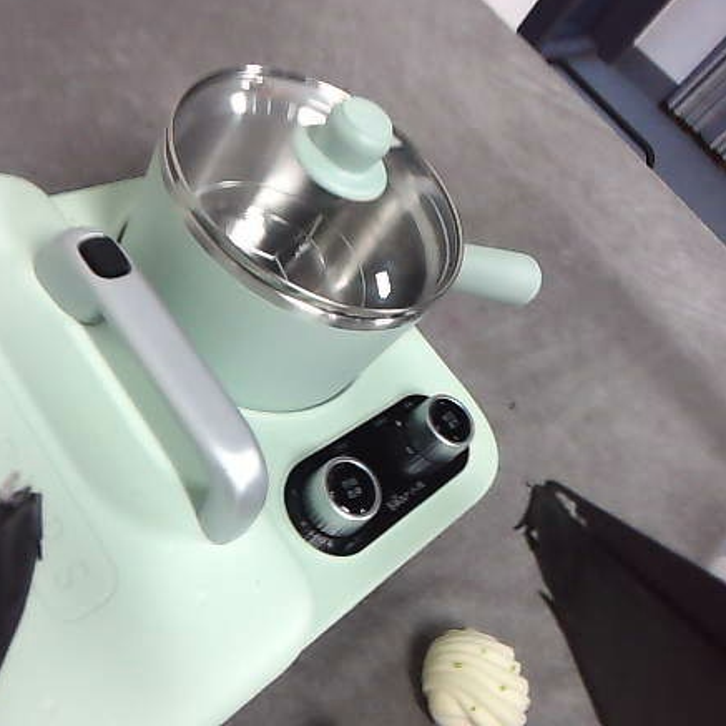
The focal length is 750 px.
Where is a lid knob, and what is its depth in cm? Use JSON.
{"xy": [339, 152], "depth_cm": 33.4}
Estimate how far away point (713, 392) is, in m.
0.674
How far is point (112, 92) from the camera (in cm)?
56.0
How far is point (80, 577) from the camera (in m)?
0.267
